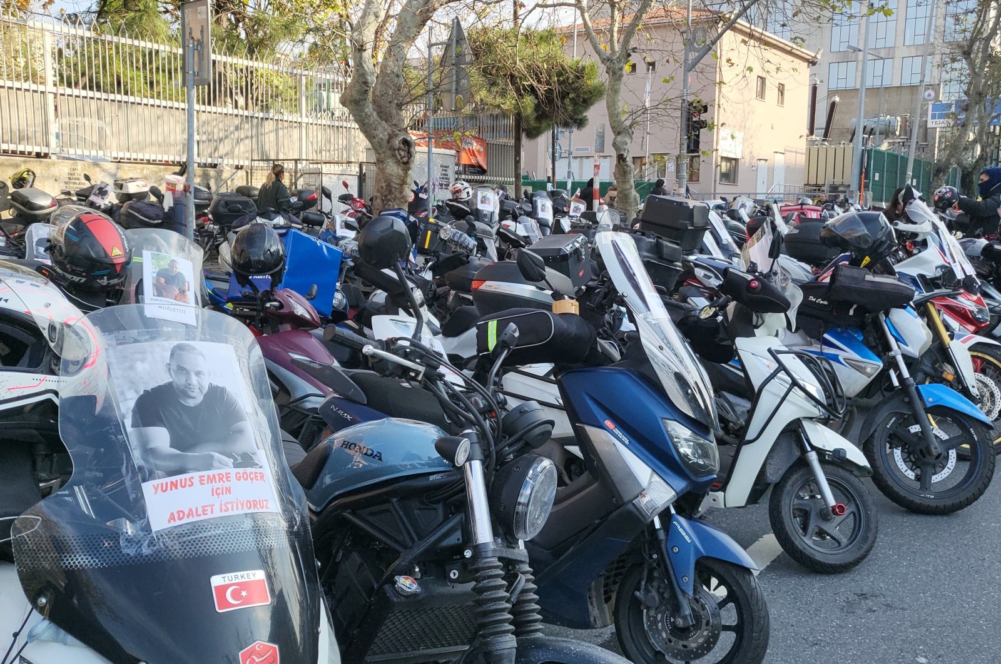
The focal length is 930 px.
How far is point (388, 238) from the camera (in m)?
3.092
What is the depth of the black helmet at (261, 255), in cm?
503.1
